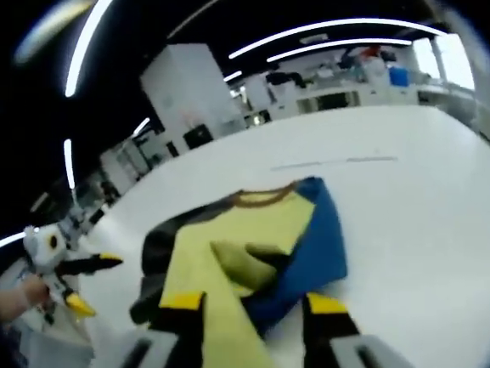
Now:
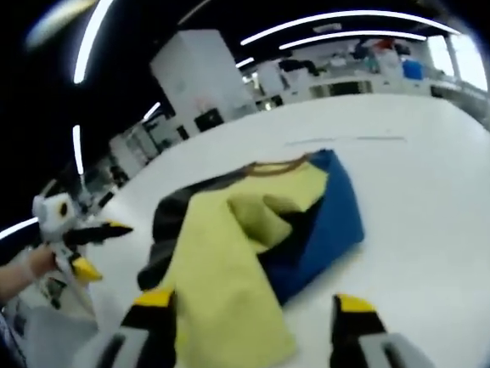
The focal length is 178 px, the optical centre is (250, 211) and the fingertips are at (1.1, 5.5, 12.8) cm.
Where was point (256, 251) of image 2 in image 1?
[239, 294]
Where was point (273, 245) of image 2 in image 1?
[256, 288]
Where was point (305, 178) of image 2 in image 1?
[291, 209]
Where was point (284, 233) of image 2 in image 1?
[267, 275]
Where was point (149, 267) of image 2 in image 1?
[141, 301]
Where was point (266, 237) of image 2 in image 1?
[249, 280]
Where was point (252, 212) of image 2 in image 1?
[235, 258]
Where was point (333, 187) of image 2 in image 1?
[319, 220]
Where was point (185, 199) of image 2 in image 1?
[172, 231]
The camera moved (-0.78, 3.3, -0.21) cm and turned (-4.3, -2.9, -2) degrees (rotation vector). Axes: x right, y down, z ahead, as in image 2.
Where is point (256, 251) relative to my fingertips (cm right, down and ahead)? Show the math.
Match in image 1: (239, 294)
Lens distortion: too large to triangulate
Depth by eye ≈ 17.8 cm
Right of the camera = (x - centre x) * depth / focal length = (256 - 250) * 17.8 / 178 = 0.6 cm
Down from the camera = (y - centre y) * depth / focal length = (251 - 211) * 17.8 / 178 = 4.0 cm
From the fingertips = (right, down, depth) - fingertips = (0.6, 4.0, 17.8) - (1.1, 5.5, 12.8) = (-0.5, -1.5, 5.0) cm
Between the fingers? no
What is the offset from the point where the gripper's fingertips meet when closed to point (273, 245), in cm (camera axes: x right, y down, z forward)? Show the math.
Match in image 1: (256, 288)
Lens distortion: too large to triangulate
Depth by eye ≈ 18.4 cm
Right of the camera = (x - centre x) * depth / focal length = (273 - 250) * 18.4 / 178 = 2.4 cm
Down from the camera = (y - centre y) * depth / focal length = (245 - 211) * 18.4 / 178 = 3.5 cm
From the fingertips = (right, down, depth) - fingertips = (2.4, 3.5, 18.4) - (1.1, 5.5, 12.8) = (1.3, -2.0, 5.6) cm
Between the fingers? no
